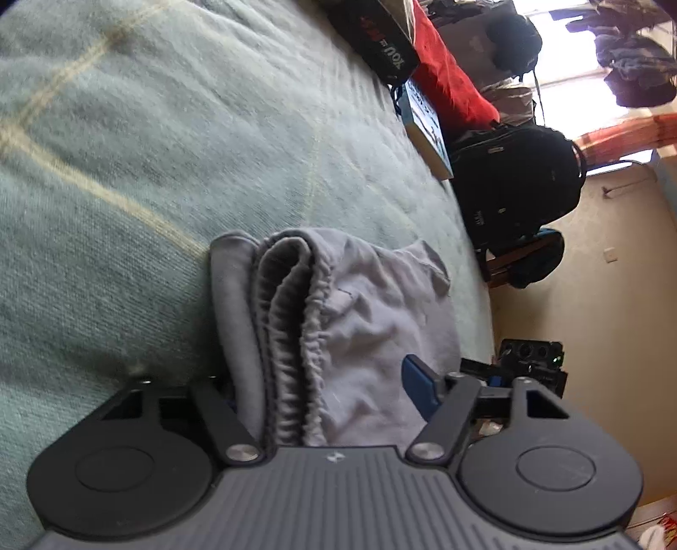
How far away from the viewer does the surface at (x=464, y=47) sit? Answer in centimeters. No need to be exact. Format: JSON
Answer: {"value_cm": 133}
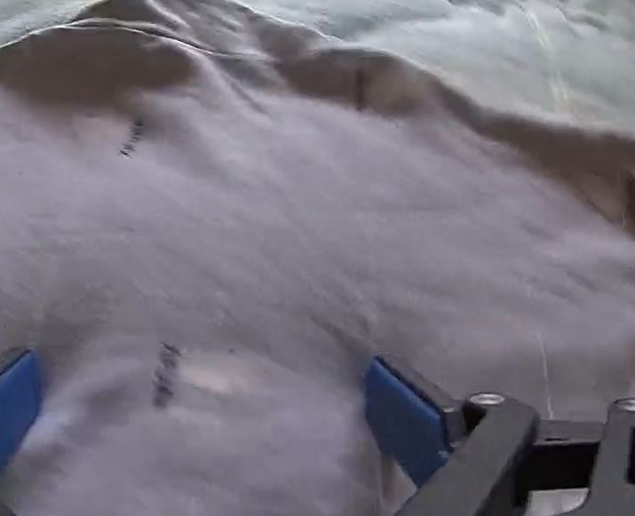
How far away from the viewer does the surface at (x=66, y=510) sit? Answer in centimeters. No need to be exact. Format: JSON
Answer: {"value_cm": 13}
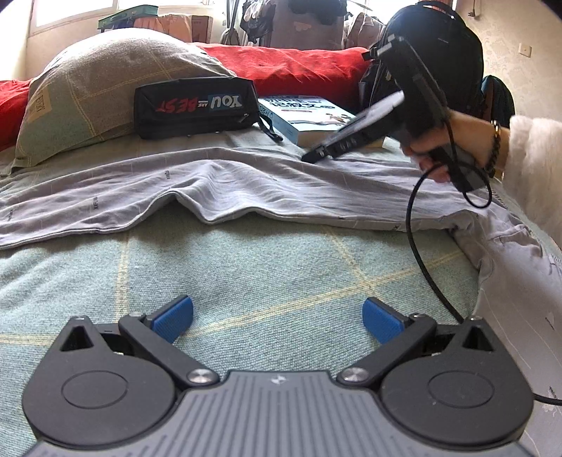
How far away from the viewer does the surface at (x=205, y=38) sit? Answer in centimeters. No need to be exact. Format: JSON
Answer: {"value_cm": 124}
